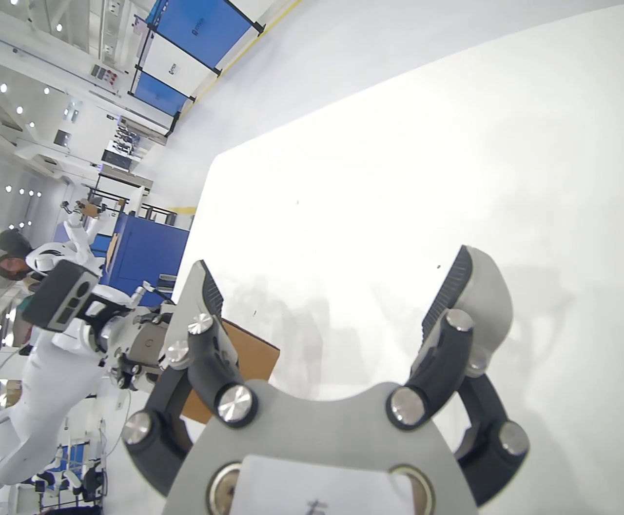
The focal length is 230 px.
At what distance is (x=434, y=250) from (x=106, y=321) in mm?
411

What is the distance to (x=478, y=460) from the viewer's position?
0.06m

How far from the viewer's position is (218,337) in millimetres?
78

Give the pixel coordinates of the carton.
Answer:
(253, 356)

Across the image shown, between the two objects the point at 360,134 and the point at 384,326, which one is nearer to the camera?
the point at 384,326

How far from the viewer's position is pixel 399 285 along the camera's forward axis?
0.25 meters

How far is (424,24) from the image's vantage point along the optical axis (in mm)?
1275

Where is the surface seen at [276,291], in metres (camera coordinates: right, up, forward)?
(-0.070, -0.071, 0.377)

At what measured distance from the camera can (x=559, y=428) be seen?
0.14 meters

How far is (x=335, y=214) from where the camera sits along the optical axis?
335mm

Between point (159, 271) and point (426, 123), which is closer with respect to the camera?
point (426, 123)

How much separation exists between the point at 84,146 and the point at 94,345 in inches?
279.68

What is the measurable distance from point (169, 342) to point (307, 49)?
2794mm

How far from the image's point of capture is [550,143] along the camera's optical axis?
18.9cm

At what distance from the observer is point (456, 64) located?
261 mm

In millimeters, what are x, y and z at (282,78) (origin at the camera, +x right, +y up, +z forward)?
(-401, 1718, 2313)

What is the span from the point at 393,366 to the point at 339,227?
178mm

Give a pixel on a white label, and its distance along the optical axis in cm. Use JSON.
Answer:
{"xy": [317, 488], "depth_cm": 4.3}
